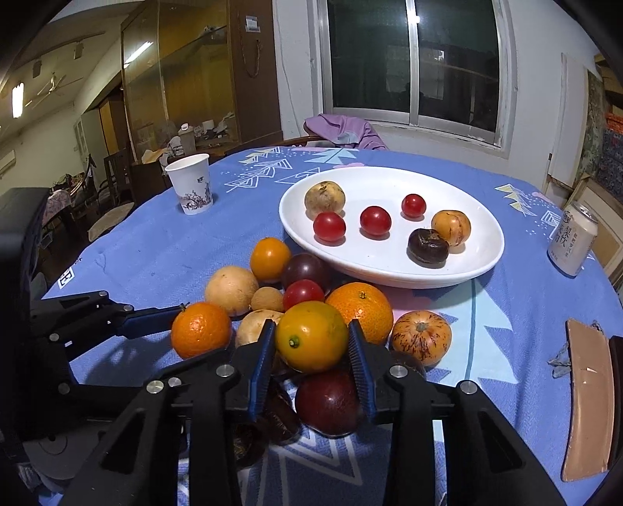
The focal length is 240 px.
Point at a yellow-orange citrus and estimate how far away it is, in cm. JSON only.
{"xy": [312, 337], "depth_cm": 10.3}
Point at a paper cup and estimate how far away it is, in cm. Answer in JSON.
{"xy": [191, 183], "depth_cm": 30.9}
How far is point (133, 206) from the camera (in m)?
1.403
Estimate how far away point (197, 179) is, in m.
0.310
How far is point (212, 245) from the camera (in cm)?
27.0
